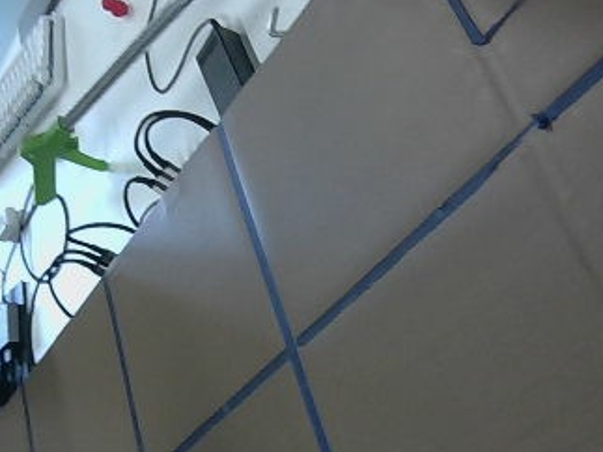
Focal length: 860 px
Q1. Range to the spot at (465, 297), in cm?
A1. 53.9 cm

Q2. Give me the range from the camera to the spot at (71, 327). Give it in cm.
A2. 97.1 cm

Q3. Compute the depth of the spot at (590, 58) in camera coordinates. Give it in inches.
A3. 19.6 in

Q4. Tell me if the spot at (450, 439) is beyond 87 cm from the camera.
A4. no

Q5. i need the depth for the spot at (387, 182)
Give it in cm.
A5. 60.8 cm

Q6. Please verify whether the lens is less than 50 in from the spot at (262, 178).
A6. yes

